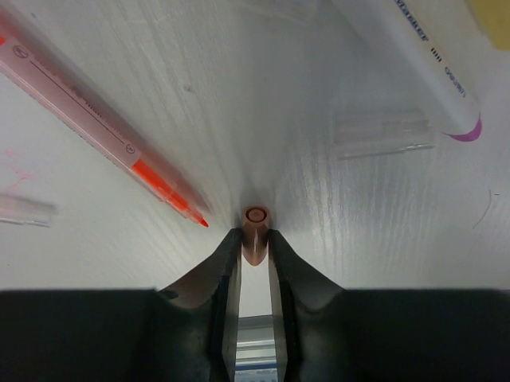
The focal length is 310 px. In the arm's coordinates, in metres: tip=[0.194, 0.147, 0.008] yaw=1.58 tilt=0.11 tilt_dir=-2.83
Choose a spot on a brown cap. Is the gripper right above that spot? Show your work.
Brown cap: at (255, 217)
Spot straight below the gripper: (254, 235)
Error right in the image ≈ 0.000 m
Error up in the image ≈ 0.013 m
Image right, in the arm's axes = (cos(yaw), sin(yaw)) = (cos(1.58), sin(1.58)) = (-0.009, 1.000)
Image up, in the arm's axes = (-sin(yaw), cos(yaw)) = (-1.000, -0.009)
Move = error right × image right + error up × image up = 0.000 × (-0.009, 1.000) + 0.013 × (-1.000, -0.009) = (-0.013, 0.000) m
Goal = tip + move = (0.194, 0.147) + (-0.013, 0.000) = (0.181, 0.147) m
Distance to move = √((-0.013)² + 0.000²) = 0.013 m
Lined up (within 0.02 m)? 0.013 < 0.02, so yes
